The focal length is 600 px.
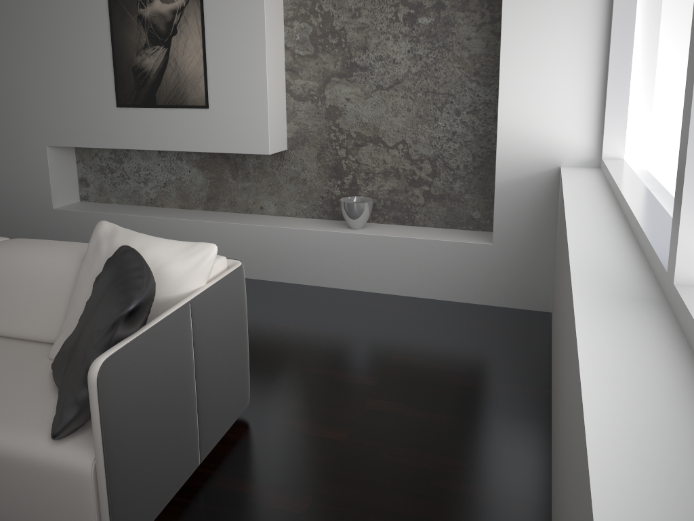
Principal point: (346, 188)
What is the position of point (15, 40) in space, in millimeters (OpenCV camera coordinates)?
(-2446, -1096, 4409)

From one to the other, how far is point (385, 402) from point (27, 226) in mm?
3491

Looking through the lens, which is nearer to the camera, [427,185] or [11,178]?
[427,185]

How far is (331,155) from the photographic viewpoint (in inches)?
161

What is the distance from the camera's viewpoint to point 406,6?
3.73m

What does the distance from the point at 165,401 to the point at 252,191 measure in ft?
8.42

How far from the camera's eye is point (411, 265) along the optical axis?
147 inches

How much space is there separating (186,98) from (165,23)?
0.51 metres

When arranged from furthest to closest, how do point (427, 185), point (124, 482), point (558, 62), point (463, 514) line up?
point (427, 185)
point (558, 62)
point (463, 514)
point (124, 482)

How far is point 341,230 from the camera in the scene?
388 centimetres

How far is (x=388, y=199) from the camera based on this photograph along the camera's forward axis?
4.01 meters

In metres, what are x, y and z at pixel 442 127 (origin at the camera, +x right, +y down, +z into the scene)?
(0.61, -0.39, 3.80)

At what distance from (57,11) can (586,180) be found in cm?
370

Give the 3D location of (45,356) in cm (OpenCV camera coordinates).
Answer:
(-112, 62, 222)

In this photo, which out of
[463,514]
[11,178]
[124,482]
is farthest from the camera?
[11,178]

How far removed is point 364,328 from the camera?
10.9 feet

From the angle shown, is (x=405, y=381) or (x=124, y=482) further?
(x=405, y=381)

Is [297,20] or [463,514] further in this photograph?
[297,20]

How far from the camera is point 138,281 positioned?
1795 mm

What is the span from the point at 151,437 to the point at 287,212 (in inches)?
101

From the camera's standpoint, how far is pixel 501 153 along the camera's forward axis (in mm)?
3441

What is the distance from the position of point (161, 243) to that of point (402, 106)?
2113 millimetres

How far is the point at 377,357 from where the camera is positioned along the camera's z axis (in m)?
2.98
